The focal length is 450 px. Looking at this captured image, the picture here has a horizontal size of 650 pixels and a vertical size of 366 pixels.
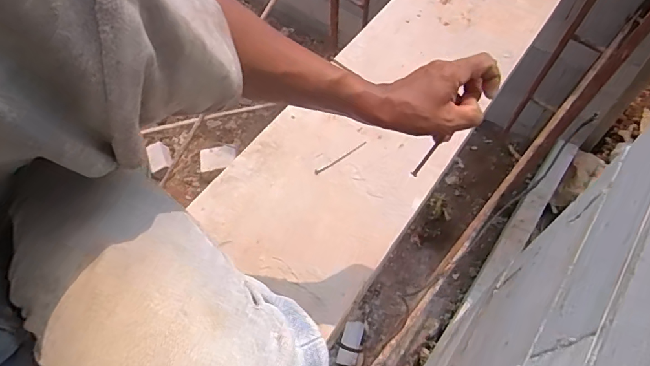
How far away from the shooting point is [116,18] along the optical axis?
0.628 feet

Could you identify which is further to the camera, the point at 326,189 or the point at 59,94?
the point at 326,189

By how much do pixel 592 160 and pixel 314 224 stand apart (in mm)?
2207

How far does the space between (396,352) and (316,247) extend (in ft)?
5.260

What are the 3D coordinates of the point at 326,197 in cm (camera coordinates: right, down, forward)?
(0.4, 2.3, 72.5)

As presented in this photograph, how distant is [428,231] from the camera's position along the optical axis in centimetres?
222.3

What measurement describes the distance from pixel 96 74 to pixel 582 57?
2279 mm

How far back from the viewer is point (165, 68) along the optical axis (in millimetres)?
262

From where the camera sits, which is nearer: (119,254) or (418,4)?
(119,254)

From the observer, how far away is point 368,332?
2179mm

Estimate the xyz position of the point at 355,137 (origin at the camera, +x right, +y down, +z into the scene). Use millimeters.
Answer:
(55, -81, 787)

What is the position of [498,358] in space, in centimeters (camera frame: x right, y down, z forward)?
(40.4, 40.5, 104.6)

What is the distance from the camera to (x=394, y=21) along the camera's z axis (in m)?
0.926

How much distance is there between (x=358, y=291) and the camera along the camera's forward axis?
65.0cm

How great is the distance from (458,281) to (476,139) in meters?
1.016

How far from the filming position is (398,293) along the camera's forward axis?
7.176 feet

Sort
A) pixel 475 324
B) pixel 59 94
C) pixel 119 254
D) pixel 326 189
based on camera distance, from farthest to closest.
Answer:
pixel 475 324
pixel 326 189
pixel 119 254
pixel 59 94

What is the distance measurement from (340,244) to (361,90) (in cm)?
31.4

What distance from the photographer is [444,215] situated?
6.846 ft

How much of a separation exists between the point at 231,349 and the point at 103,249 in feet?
0.333

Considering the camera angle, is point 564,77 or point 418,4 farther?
point 564,77

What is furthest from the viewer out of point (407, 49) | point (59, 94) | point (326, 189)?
point (407, 49)

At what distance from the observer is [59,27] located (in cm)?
17.7
